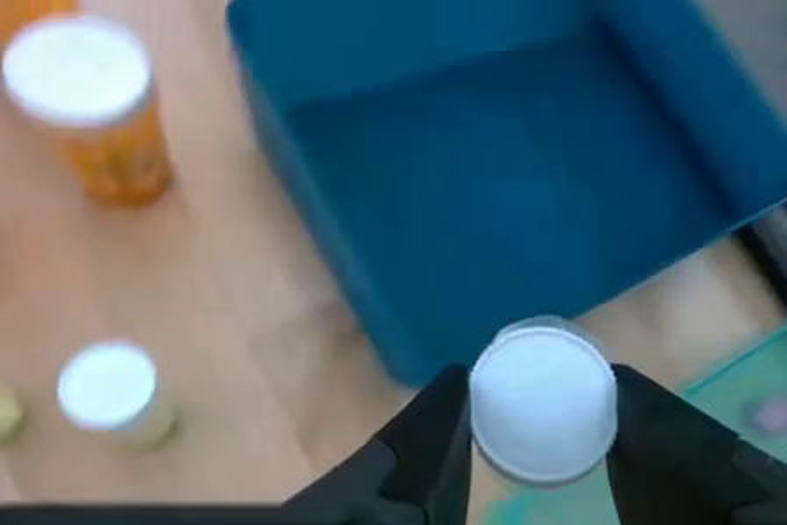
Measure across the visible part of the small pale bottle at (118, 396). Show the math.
Physical size ≈ 2.7 cm
Edges: (106, 434), (134, 346)
Size in pixels = sqrt((134 - 106)^2 + (434 - 346)^2) = 92 px
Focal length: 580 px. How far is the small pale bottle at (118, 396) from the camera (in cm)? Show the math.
Distance from the camera = focal length * physical size / size in pixels = 580 * 2.7 / 92 = 17.0 cm
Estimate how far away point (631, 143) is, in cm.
36.9
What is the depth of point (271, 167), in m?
0.279
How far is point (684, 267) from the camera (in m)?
0.346
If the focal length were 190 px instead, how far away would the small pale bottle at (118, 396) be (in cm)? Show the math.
Distance from the camera = focal length * physical size / size in pixels = 190 * 2.7 / 92 = 5.6 cm
